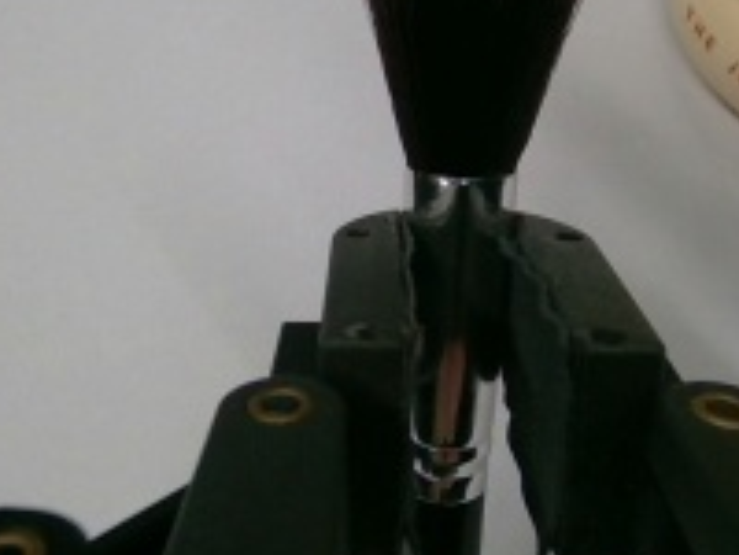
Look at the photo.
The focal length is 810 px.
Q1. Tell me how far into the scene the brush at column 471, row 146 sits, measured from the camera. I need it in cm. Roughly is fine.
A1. About 8 cm.

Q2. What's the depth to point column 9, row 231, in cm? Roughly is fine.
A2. About 21 cm.

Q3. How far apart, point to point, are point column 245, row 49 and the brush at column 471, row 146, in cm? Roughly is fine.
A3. About 15 cm.

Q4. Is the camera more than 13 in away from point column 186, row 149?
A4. No.

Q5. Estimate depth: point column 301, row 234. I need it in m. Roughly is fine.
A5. About 0.19 m.

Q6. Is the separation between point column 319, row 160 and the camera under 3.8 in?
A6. No.

